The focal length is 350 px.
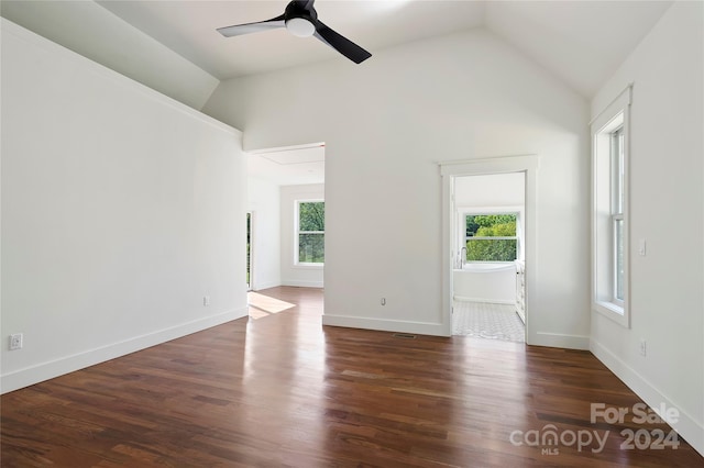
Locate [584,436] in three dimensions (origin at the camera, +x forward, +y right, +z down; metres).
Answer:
(2.08, 1.37, 1.19)

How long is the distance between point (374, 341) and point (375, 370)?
0.95m

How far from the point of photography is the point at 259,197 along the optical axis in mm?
8492

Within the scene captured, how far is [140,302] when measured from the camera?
3.78m

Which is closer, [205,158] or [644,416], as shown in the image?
[644,416]

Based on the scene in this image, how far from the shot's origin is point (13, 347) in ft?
8.91

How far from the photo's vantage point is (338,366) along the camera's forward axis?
3.23 m

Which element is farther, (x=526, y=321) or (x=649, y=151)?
(x=526, y=321)

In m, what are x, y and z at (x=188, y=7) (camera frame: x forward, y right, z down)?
(3.65, -1.68, -2.34)

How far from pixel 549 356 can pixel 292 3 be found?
385 centimetres

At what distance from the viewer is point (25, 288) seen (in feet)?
9.18

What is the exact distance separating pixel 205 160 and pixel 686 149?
470 cm

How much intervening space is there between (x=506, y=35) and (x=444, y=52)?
0.69 metres

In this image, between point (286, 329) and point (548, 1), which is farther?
point (286, 329)

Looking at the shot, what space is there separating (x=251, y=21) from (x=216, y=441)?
3928mm

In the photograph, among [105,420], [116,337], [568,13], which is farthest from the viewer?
[116,337]

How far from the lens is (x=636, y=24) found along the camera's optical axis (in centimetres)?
257

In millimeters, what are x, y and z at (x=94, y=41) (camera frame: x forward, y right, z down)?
(3699, -2688, -2012)

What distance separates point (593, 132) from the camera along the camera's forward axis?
3635 mm

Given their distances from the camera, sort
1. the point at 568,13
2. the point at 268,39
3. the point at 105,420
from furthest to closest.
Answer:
the point at 268,39 → the point at 568,13 → the point at 105,420

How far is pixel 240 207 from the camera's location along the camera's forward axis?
5.31 m

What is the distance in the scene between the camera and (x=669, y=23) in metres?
2.30

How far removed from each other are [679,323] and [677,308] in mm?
94
